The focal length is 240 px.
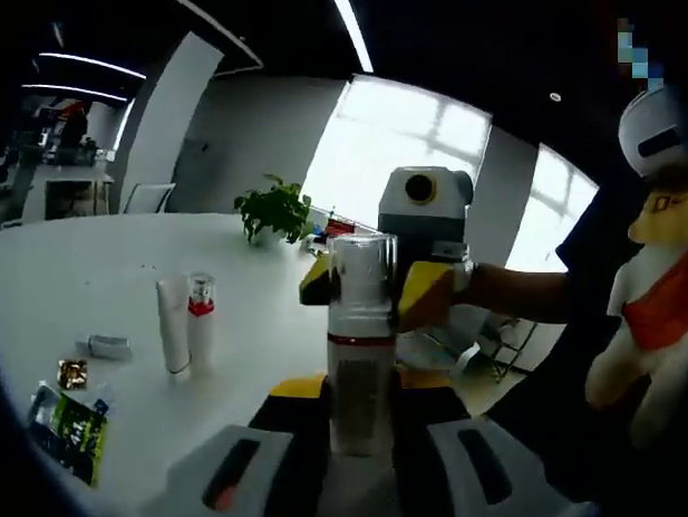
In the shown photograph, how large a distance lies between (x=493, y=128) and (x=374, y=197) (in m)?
1.65

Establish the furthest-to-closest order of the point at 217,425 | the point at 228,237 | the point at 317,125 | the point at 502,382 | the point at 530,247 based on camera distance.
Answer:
the point at 317,125 → the point at 530,247 → the point at 502,382 → the point at 228,237 → the point at 217,425

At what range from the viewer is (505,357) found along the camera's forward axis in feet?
7.03

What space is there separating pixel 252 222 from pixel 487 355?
2.75 m

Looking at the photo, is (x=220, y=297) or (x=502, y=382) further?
(x=502, y=382)

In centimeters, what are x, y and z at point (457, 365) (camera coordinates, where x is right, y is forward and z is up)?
(61.0, 106.5, -57.3)

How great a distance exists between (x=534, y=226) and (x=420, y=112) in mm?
1830

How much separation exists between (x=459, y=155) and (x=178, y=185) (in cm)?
393.3

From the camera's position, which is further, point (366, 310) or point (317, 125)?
point (317, 125)

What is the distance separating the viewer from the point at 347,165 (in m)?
2.50

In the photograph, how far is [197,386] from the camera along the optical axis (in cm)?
27.7

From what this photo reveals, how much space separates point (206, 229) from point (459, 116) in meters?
2.71

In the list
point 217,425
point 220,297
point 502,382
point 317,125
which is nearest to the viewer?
point 217,425

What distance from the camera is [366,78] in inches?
89.62

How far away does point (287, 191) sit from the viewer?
1116 millimetres

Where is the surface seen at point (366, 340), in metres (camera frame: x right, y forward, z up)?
(0.009, 0.089, -0.032)

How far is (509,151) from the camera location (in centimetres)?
195.4

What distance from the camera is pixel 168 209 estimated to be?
118.40 inches

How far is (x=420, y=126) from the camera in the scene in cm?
223.8

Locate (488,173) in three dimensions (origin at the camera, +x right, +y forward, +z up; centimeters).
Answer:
(155.0, 206.4, 91.7)

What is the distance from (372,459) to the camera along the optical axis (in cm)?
8.5

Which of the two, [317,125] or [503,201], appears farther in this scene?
[317,125]

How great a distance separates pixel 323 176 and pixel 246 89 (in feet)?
6.29
